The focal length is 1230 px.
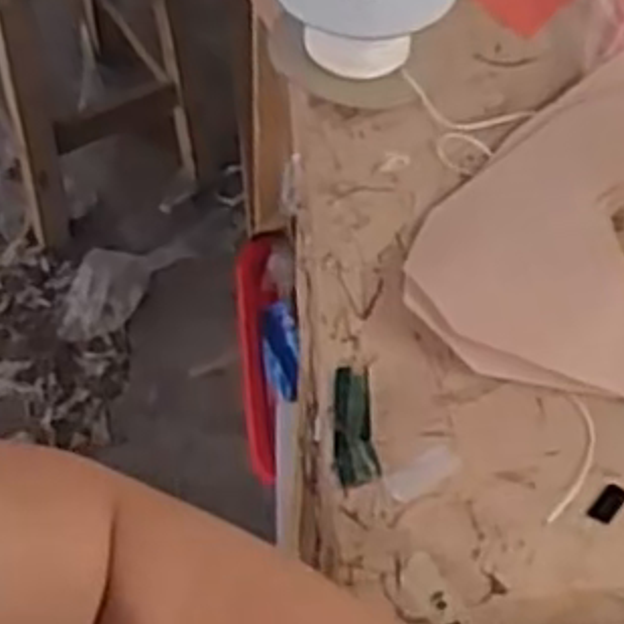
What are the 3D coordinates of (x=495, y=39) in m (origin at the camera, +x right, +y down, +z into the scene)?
(0.097, -0.145, 0.646)

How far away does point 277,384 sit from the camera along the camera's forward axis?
1.089 metres

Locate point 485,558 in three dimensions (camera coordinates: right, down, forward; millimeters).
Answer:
(69, 98, 493)

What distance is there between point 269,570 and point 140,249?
41.38 inches

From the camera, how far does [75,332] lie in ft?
4.594

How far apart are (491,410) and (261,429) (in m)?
0.610

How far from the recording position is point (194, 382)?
134.9 cm

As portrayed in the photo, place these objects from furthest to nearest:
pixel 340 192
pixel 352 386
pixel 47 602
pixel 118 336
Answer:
pixel 118 336
pixel 340 192
pixel 352 386
pixel 47 602

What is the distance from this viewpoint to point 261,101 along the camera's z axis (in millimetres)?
1041

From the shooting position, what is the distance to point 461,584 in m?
0.487

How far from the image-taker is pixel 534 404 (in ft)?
1.733

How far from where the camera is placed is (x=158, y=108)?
1376mm

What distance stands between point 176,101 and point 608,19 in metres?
0.820

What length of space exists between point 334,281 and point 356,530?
121 mm

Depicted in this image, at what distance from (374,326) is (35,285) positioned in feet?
3.115

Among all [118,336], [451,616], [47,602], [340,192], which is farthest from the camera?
[118,336]

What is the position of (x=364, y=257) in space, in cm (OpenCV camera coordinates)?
(2.4, -2.5, 57.2)

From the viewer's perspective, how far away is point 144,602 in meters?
0.407

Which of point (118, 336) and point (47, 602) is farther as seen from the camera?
point (118, 336)

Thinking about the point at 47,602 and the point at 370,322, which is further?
the point at 370,322

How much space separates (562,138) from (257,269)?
1.939 feet

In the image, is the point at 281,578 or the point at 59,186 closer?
the point at 281,578

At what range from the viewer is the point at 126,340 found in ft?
4.541
